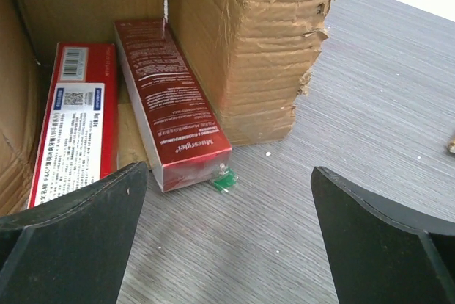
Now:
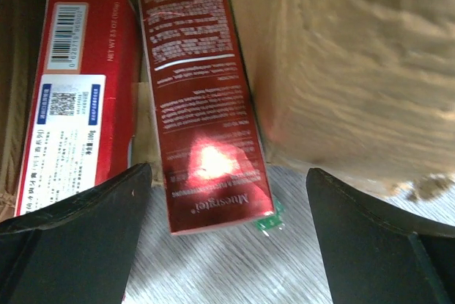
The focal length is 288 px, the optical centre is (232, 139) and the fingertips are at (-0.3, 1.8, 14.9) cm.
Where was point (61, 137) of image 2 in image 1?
[73, 117]
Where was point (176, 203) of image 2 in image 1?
[164, 147]
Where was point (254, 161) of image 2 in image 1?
[213, 122]
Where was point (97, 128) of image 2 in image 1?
[101, 112]
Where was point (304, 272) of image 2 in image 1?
[251, 208]
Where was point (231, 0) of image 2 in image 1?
[182, 49]
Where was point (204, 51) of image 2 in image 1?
[170, 70]
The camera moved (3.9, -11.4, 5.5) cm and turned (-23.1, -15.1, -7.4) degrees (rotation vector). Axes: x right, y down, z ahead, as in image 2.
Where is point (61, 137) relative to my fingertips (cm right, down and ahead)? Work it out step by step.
Match in image 1: (73, 117)
Lens distortion: small
Corrected for the turn = (73, 117) rotated by (23.1, 15.1, 7.4) degrees = (160, -19)
Shift in y = -19 − 137 = -156 px
Pixels from centre = -19 − 139 = -158 px
Depth = (focal length × move down − pixels from centre × move ahead) / shift = (288 × (-11.4) − (-158) × 5.5) / (-156) = (-3283.2 − (-869)) / (-156) = -2414.2 / (-156) = 15.5 cm
Right of the camera = (x − centre x) × depth / focal length = (61 − 232) × 15.5 / 288 = -9.2 cm
Down from the camera = (y − centre y) × depth / focal length = (137 − 139) × 15.5 / 288 = -0.1 cm
Offset = (right, down, depth) − fingertips = (-9.2, -0.1, 15.5) − (-0.3, 1.8, 14.9) = (-8.9, -1.9, 0.6) cm
Between the fingers? no
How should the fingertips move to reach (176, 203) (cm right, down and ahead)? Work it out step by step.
Match in image 1: (164, 147)
Lens distortion: small
Corrected for the turn = (164, 147) rotated by (23.1, 15.1, 7.4) degrees = (247, 22)
Shift in y = 22 − 203 = -181 px
Pixels from centre = 22 − 139 = -117 px
Depth = (focal length × move down − pixels from centre × move ahead) / shift = (288 × (-11.4) − (-117) × 5.5) / (-181) = (-3283.2 − (-643.5)) / (-181) = -2639.7 / (-181) = 14.6 cm
Right of the camera = (x − centre x) × depth / focal length = (176 − 232) × 14.6 / 288 = -2.8 cm
Down from the camera = (y − centre y) × depth / focal length = (203 − 139) × 14.6 / 288 = 3.2 cm
Offset = (right, down, depth) − fingertips = (-2.8, 3.2, 14.6) − (-0.3, 1.8, 14.9) = (-2.5, 1.4, -0.3) cm
Between the fingers? maybe
